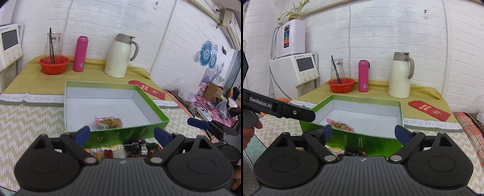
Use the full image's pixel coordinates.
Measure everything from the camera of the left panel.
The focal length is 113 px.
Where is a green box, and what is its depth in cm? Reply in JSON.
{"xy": [128, 133], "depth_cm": 25.1}
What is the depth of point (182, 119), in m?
0.468
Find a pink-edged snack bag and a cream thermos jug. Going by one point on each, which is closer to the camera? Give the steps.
Pink-edged snack bag: pixel (108, 122), depth ≈ 26.3 cm
Cream thermos jug: pixel (121, 56), depth ≈ 58.7 cm
Depths: 26.3 < 58.7
Closer: pink-edged snack bag
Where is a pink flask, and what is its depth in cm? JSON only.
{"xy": [80, 53], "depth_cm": 52.7}
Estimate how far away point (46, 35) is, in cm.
44.9
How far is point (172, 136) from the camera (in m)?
0.101
